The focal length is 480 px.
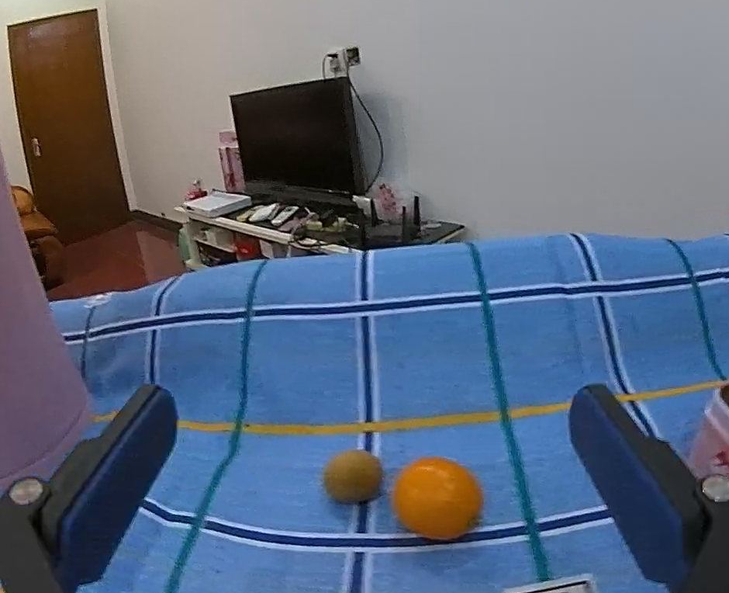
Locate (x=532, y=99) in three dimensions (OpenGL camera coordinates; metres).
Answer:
(0.497, 0.572, -1.250)

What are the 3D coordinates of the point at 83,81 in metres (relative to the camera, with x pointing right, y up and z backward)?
(-2.548, 1.866, -3.392)

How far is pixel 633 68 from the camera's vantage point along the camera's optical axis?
0.999 m

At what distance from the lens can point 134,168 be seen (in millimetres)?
3765

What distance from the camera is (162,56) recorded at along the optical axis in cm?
273.8

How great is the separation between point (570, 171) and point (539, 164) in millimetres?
103

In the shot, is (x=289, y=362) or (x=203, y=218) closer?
(x=289, y=362)

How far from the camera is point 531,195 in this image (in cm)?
138.1

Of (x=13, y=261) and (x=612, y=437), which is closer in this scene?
(x=612, y=437)

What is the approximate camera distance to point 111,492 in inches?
3.04

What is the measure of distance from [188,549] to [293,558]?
0.165 feet

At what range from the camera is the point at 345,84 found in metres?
1.562

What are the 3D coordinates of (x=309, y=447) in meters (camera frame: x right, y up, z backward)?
(-0.031, -0.086, -0.259)

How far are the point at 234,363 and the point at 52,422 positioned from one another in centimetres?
13.1

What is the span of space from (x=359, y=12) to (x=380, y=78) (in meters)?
0.277

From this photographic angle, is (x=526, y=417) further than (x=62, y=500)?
Yes

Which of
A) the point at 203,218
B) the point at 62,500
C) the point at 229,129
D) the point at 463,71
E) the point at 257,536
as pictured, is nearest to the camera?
the point at 62,500

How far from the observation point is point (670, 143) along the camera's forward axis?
101.1 centimetres

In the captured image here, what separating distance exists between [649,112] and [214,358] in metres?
1.226

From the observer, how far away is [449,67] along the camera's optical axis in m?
1.396

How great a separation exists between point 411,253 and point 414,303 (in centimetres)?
4.6

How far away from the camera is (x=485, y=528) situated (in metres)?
0.196

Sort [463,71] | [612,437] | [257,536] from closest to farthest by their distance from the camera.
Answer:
[612,437] → [257,536] → [463,71]
